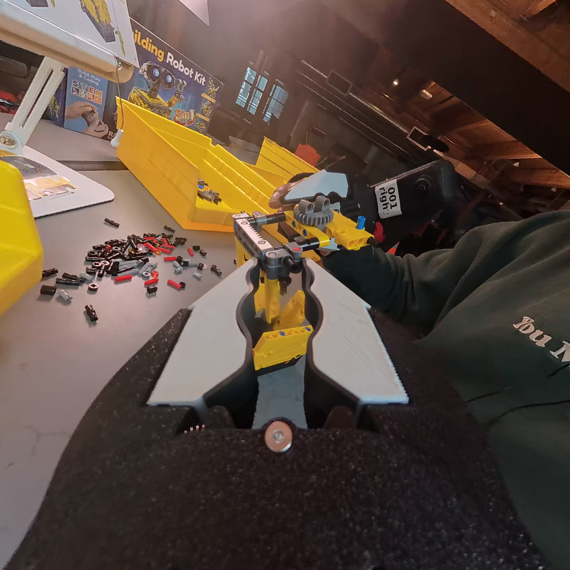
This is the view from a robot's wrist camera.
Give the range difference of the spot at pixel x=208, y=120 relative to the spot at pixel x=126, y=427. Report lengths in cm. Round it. 61 cm
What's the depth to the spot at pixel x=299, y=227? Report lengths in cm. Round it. 17 cm
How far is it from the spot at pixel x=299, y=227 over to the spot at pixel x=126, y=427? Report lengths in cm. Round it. 15 cm
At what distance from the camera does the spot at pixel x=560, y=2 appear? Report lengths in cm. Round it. 254 cm
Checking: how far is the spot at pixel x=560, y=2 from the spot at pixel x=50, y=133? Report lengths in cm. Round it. 480 cm
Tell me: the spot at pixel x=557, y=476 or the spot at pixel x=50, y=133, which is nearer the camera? the spot at pixel x=557, y=476
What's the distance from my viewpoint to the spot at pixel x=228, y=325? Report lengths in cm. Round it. 9 cm
